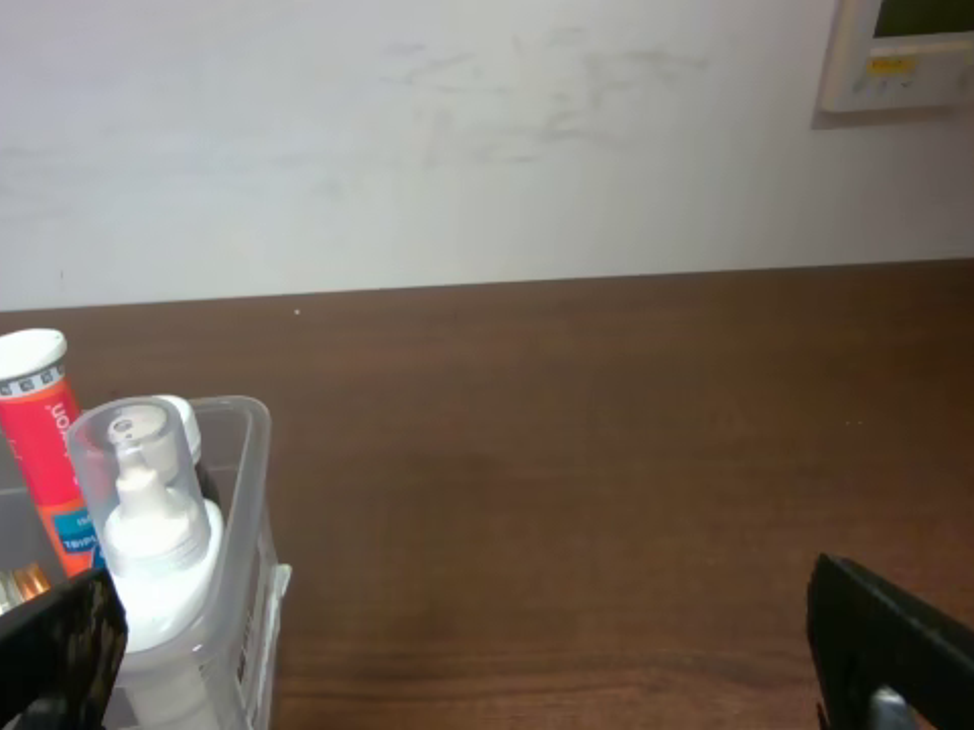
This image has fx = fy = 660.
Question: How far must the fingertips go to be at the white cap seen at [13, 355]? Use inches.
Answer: 8.4

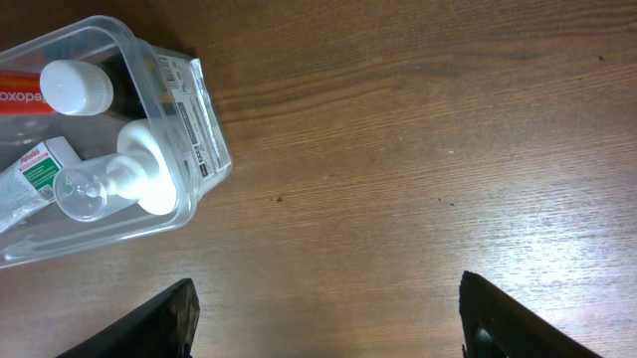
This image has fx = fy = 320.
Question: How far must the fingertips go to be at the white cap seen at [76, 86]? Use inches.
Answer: 7.0

